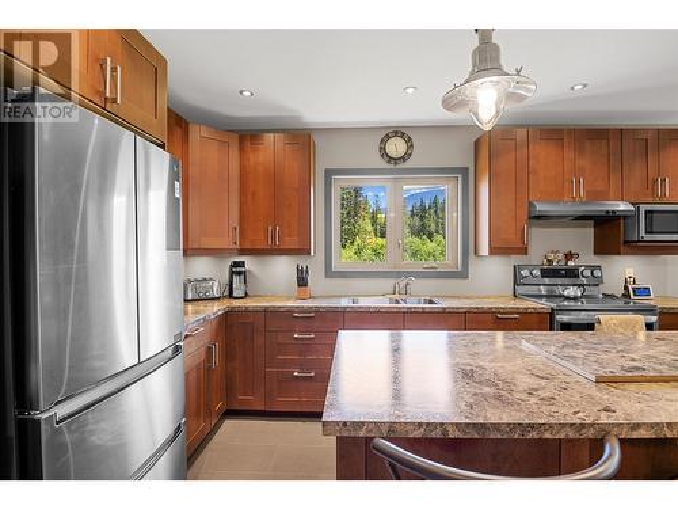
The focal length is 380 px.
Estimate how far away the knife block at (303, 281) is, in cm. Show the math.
Edges: (301, 264), (303, 299)
Actual span ≈ 31.9 cm
Span in the image = √((303 - 301)² + (299 - 264)²) = 35 px
Distance = focal length · actual span / span in the image = 380 · 31.9 / 35 = 346.3 cm
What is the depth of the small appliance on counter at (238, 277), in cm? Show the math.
Edges: (237, 259), (237, 298)
Actual span ≈ 35.1 cm
Span in the image = 298 - 259 = 39 px
Distance = focal length · actual span / span in the image = 380 · 35.1 / 39 = 342.0 cm
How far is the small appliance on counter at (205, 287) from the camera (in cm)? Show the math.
Edges: (183, 289), (221, 288)
Actual span ≈ 31.9 cm
Span in the image = √((221 - 183)² + (289 - 288)²) = 38 px
Distance = focal length · actual span / span in the image = 380 · 31.9 / 38 = 319.0 cm
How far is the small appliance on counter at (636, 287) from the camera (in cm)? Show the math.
Edges: (631, 268), (632, 299)
Actual span ≈ 27.2 cm
Span in the image = √((632 - 631)² + (299 - 268)²) = 31 px
Distance = focal length · actual span / span in the image = 380 · 27.2 / 31 = 333.4 cm
